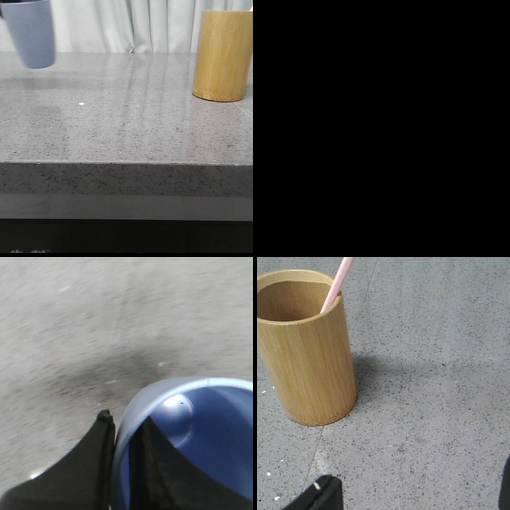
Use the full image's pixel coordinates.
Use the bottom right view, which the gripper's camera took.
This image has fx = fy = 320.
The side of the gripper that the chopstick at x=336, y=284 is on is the left.
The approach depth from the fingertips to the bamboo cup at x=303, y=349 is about 6 inches.
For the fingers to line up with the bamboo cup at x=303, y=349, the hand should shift 4 inches to the left.
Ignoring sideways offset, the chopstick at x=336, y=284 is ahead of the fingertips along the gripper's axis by 7 inches.
